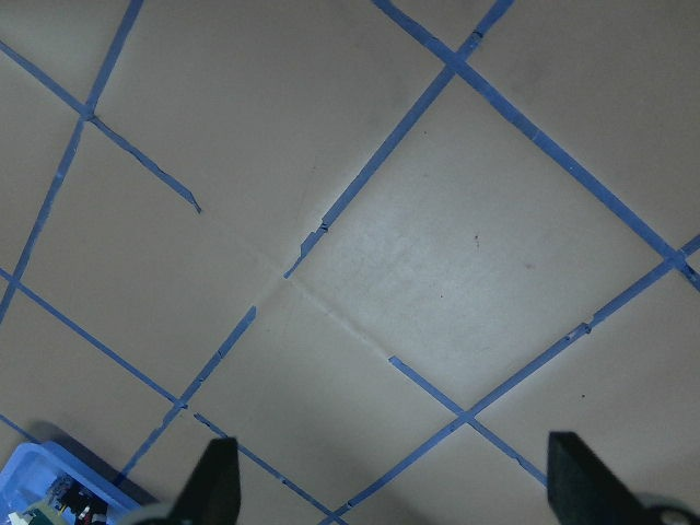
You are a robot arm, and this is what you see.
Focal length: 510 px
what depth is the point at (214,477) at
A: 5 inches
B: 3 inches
A
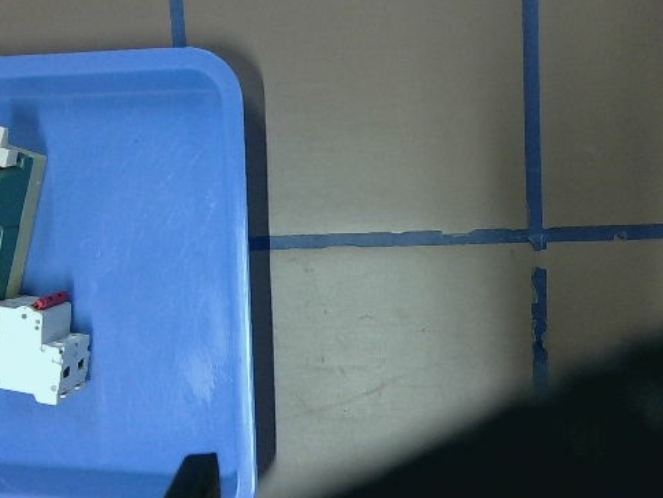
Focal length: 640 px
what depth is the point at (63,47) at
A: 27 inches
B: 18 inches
B
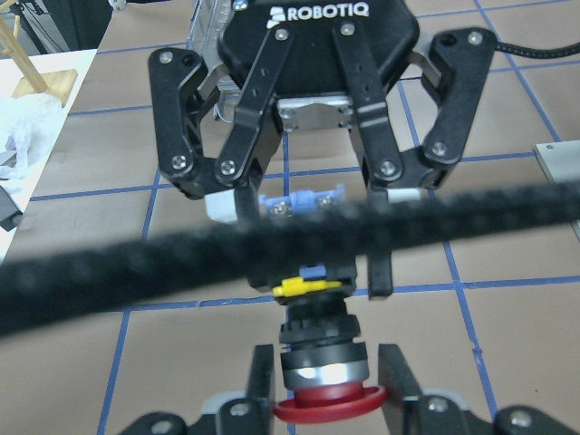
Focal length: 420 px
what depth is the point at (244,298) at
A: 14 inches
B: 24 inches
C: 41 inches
B
